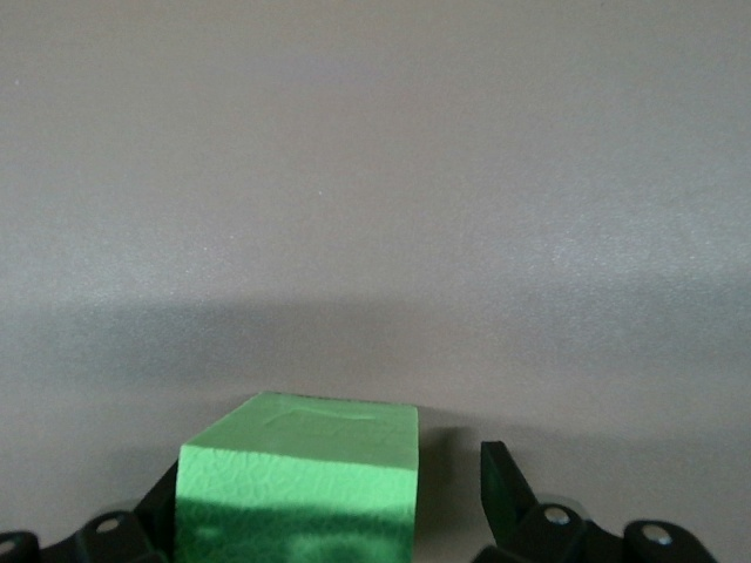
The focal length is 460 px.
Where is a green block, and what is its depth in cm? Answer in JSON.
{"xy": [296, 480], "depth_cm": 11.0}
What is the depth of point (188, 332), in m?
0.177
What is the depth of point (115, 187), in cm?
18.2
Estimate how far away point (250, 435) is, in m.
0.124
